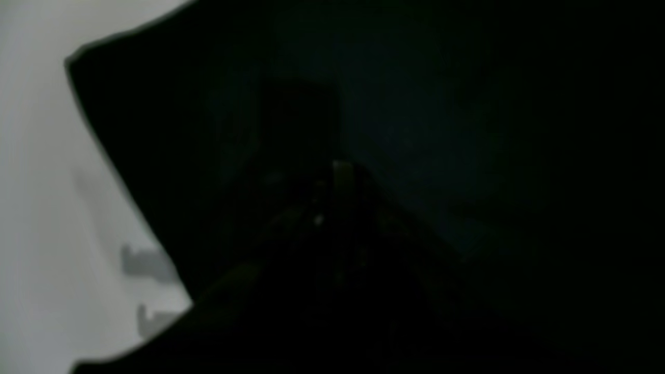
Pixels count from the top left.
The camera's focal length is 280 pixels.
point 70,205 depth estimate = 16.0 cm
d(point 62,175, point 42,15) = 9.1 cm
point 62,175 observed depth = 16.0 cm
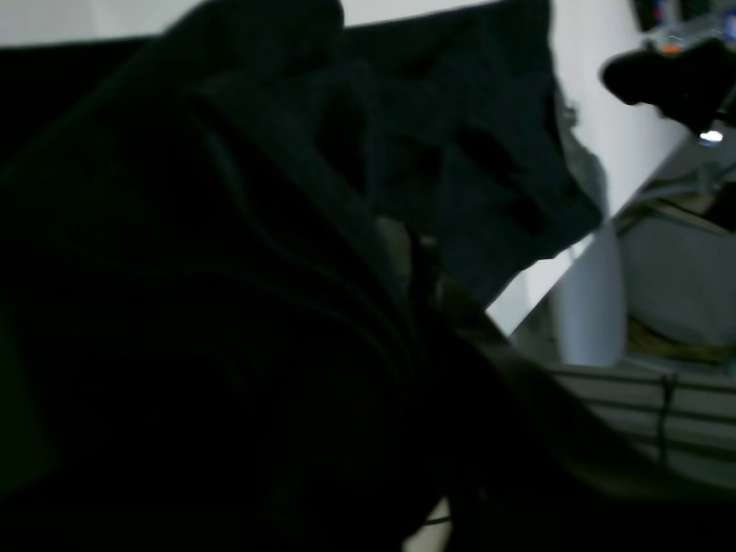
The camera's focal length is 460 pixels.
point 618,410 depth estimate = 33.3 cm
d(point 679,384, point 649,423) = 3.7 cm
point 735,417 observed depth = 29.6 cm
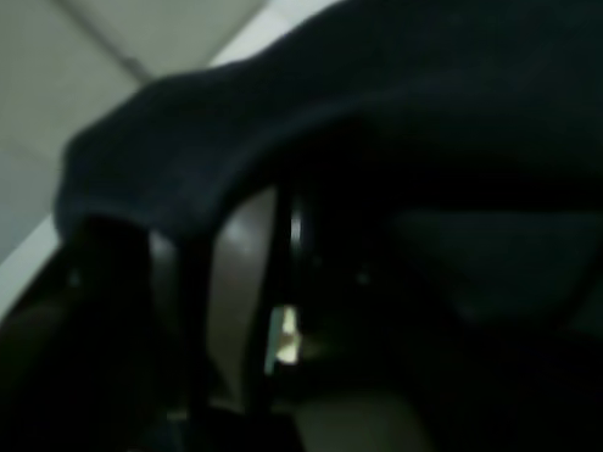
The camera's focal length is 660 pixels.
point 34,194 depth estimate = 53.5 cm
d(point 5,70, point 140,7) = 11.2 cm
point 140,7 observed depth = 49.2 cm
